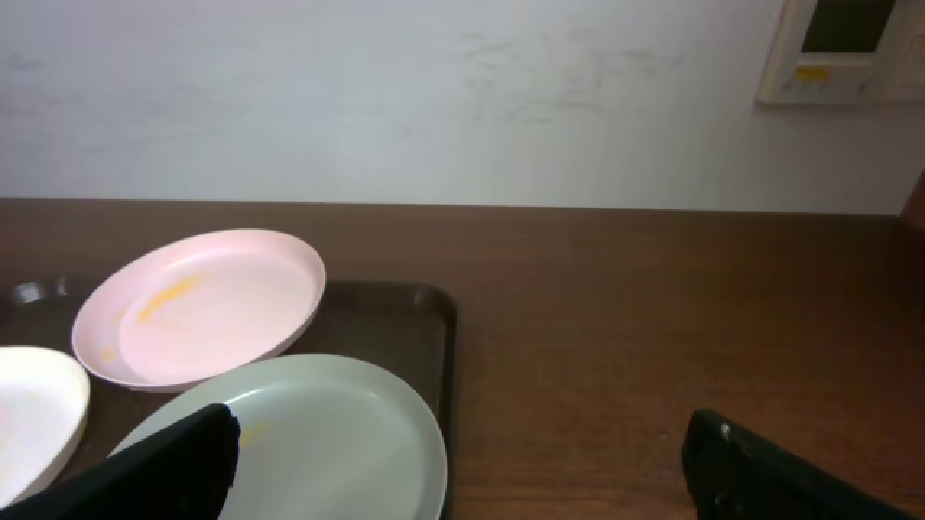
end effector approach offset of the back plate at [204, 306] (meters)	0.276
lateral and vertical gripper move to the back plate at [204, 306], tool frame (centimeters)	left 22.1 and down 13.4
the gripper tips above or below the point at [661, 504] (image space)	above
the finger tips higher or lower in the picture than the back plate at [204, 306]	lower
